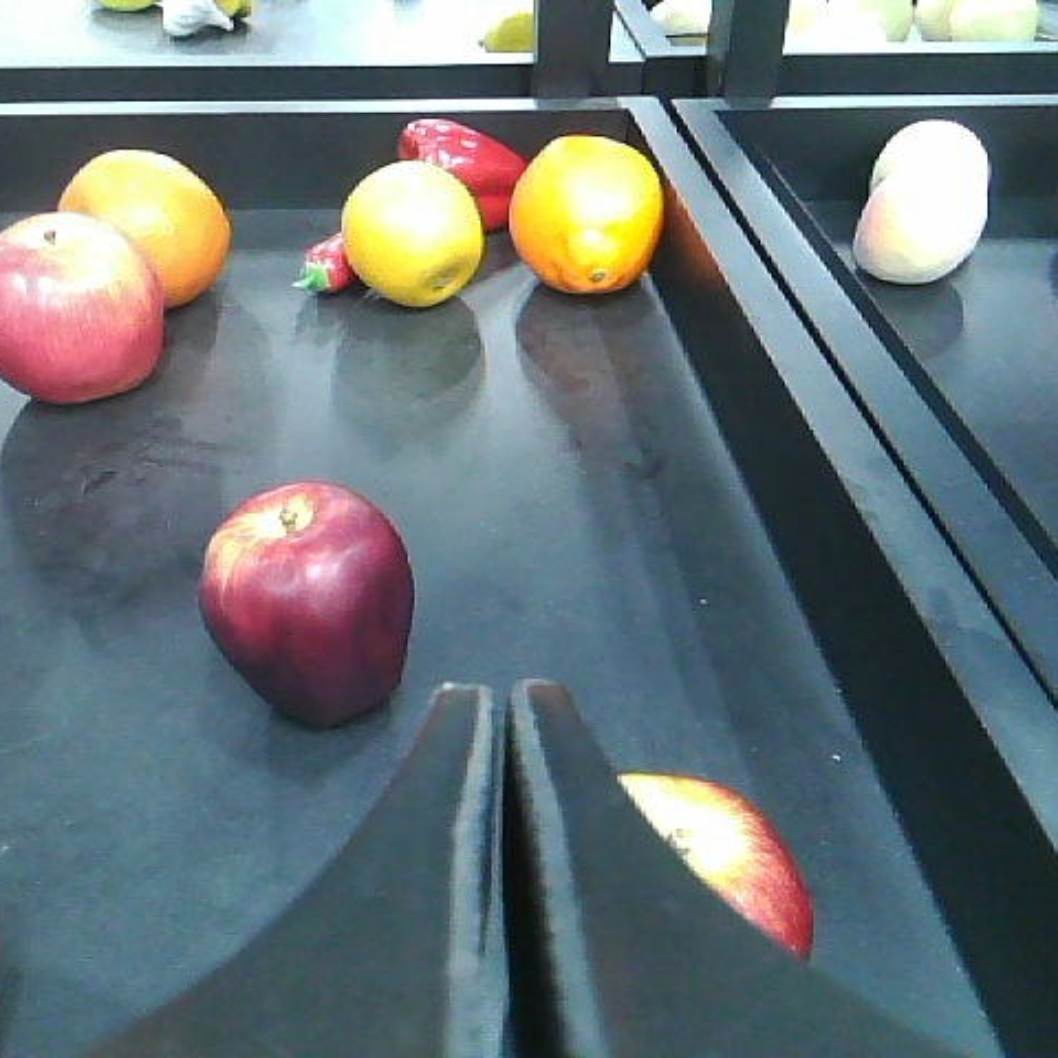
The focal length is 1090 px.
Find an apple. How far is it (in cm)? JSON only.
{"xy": [65, 298], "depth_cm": 52.6}
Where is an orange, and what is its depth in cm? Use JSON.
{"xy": [142, 192], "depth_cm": 61.3}
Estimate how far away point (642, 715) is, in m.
0.412
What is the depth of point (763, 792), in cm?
38.6
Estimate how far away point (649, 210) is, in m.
0.643
